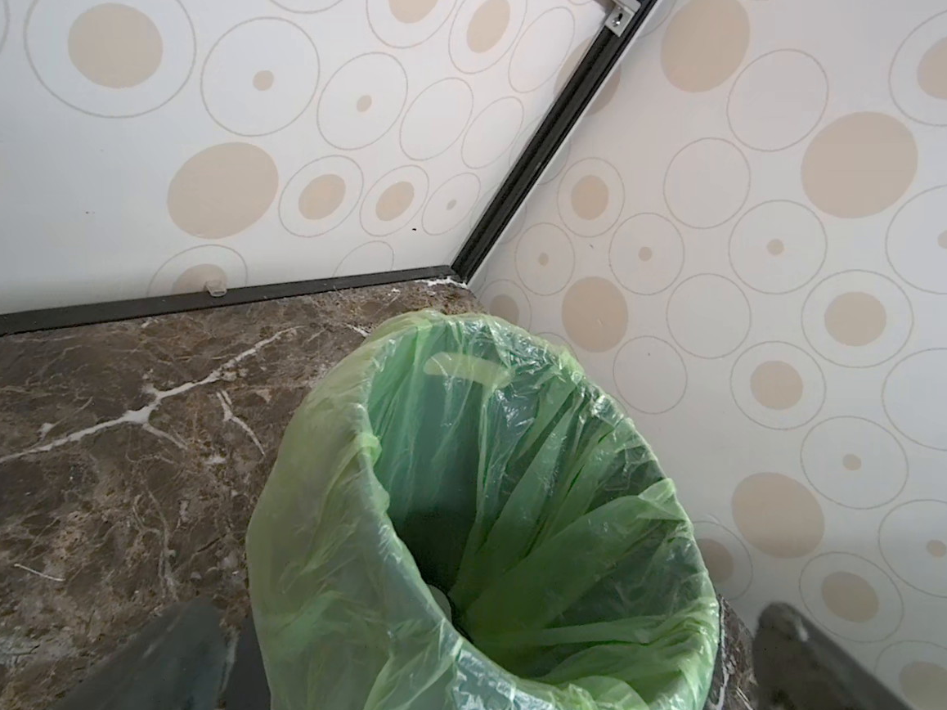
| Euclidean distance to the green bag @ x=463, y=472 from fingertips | 27.9 cm |
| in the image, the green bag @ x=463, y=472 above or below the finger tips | above |
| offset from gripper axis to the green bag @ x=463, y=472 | 1.2 cm to the left, 16.5 cm down |
